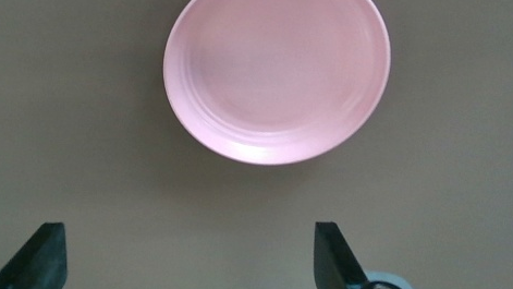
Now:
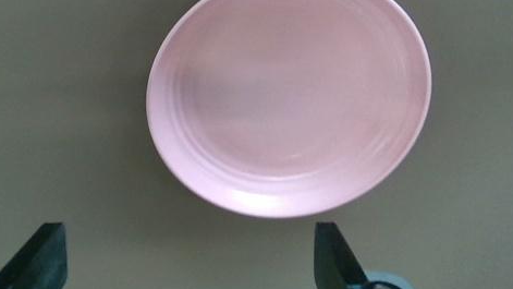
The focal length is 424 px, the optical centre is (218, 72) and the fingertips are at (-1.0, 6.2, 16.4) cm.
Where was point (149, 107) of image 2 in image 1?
[166, 74]
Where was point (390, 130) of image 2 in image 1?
[359, 93]
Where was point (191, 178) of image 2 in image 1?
[199, 132]
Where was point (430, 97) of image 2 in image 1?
[390, 67]
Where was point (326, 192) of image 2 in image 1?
[308, 144]
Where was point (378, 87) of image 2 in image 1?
[349, 59]
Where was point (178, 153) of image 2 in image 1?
[188, 112]
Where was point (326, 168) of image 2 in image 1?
[308, 125]
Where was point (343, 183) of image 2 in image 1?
[322, 137]
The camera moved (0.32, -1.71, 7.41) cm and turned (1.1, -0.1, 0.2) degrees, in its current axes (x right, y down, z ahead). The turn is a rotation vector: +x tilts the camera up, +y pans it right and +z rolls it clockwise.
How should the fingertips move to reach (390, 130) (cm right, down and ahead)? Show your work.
Same point in image 1: (359, 93)
Lens distortion: small
Corrected for the turn = (359, 93) rotated by (-1.1, 0.1, -0.2) degrees = (360, 101)
Parallax in x = 360 - 390 = -30 px
Pixels from centre = 360 - 218 = 142 px
Depth = (focal length * move right - pixels from centre * move ahead) / parallax = (424 * 0.32 - 142 * 7.41) / (-30) = (135.68 - 1052.22) / (-30) = -916.54 / (-30) = 30.6 cm
Right of the camera = (x - centre x) * depth / focal length = (390 - 218) * 30.6 / 424 = 12.4 cm
Down from the camera = (y - centre y) * depth / focal length = (130 - 72) * 30.6 / 424 = 4.2 cm
Offset = (right, down, depth) - fingertips = (12.4, 4.2, 30.6) - (-1.0, 6.2, 16.4) = (13.4, -2.0, 14.2) cm
Is that point where the fingertips would close? no
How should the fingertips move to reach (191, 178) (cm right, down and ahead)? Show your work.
Same point in image 1: (199, 132)
Lens distortion: small
Corrected for the turn = (199, 132) rotated by (-1.1, 0.1, -0.2) degrees = (200, 140)
Parallax in y = 140 - 178 = -38 px
Pixels from centre = 140 - 72 = 68 px
Depth = (focal length * move down - pixels from centre * move ahead) / parallax = (424 * (-1.71) - 68 * 7.41) / (-38) = (-725.04 - 503.88) / (-38) = -1228.92 / (-38) = 32.3 cm
Right of the camera = (x - centre x) * depth / focal length = (191 - 218) * 32.3 / 424 = -2.1 cm
Down from the camera = (y - centre y) * depth / focal length = (178 - 72) * 32.3 / 424 = 8.1 cm
Offset = (right, down, depth) - fingertips = (-2.1, 8.1, 32.3) - (-1.0, 6.2, 16.4) = (-1.1, 1.9, 15.9) cm
Is that point where the fingertips would close? no
